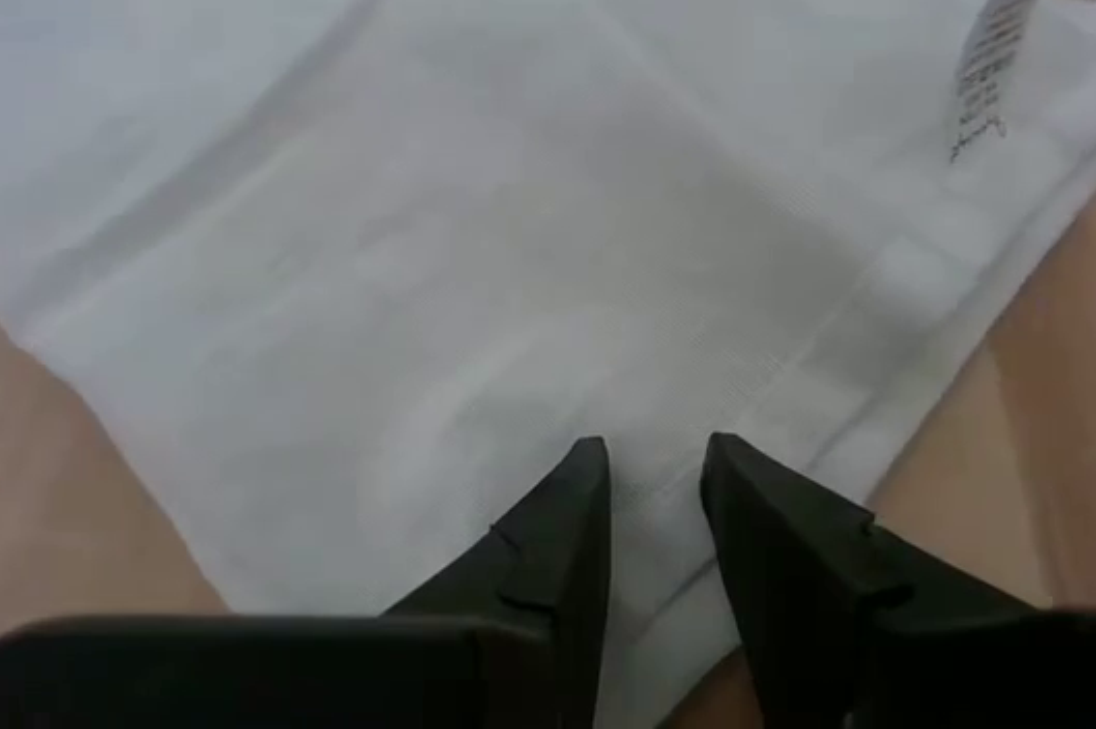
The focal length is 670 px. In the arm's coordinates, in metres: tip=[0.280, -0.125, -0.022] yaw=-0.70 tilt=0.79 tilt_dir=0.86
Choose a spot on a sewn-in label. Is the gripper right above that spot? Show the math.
Sewn-in label: at (993, 67)
Spot straight below the gripper: (655, 482)
Error right in the picture ≈ 0.069 m
Error up in the picture ≈ 0.081 m
Picture right, in the arm's axes = (cos(yaw), sin(yaw)) = (cos(-0.70), sin(-0.70)) = (0.765, -0.644)
Picture up, in the arm's axes = (-sin(yaw), cos(yaw)) = (0.644, 0.765)
Move = error right * picture right + error up * picture up = 0.069 * (0.765, -0.644) + 0.081 * (0.644, 0.765) = (0.105, 0.018) m
New position = tip + move = (0.280, -0.125) + (0.105, 0.018) = (0.385, -0.107) m
Distance to move = sqrt(0.105^2 + 0.018^2) = 0.107 m
Lined up (within 0.02 m)? 0.107 >= 0.02, so no
